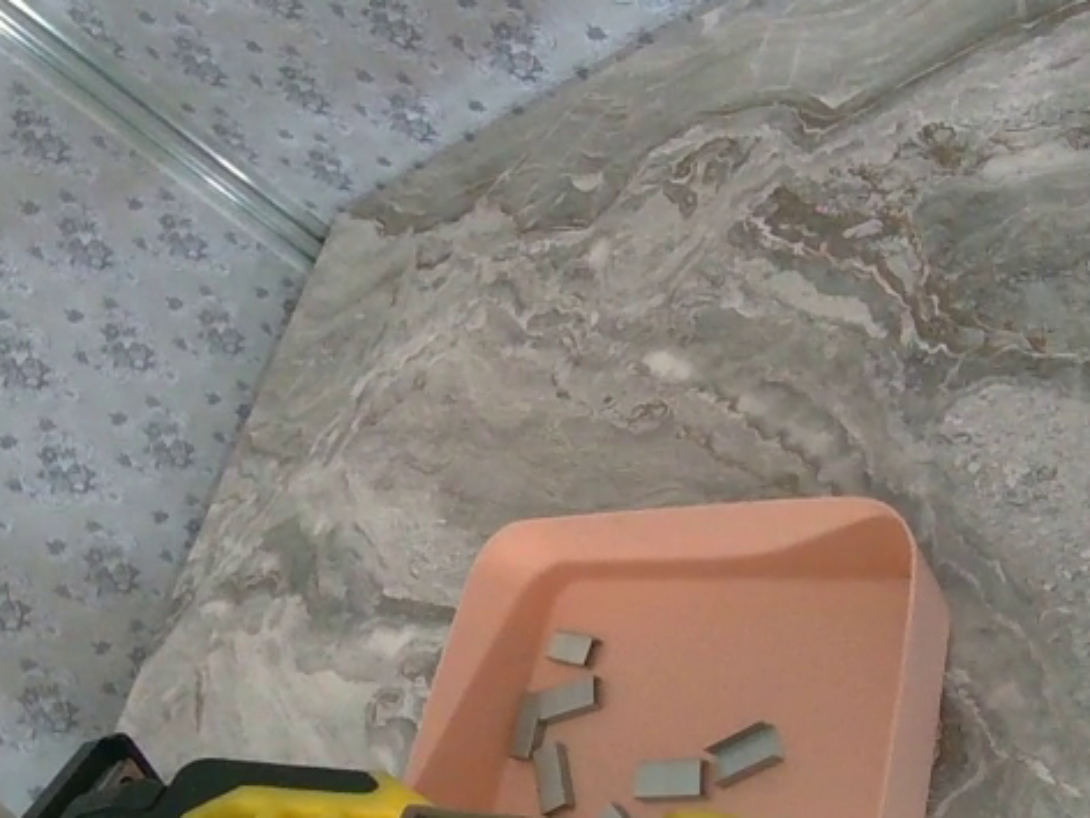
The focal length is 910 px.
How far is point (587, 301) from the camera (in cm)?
47.8
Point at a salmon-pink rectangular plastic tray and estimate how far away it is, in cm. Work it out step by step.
Location: (797, 615)
Endpoints: (665, 813), (701, 508)
Size in the image = sqrt((701 - 665)**2 + (813 - 508)**2) = 307 px
Physical size ~ 10.5 cm
Depth = focal length * physical size / size in the image = 910 * 10.5 / 307 = 31.1 cm
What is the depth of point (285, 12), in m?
0.639
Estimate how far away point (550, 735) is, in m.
0.356
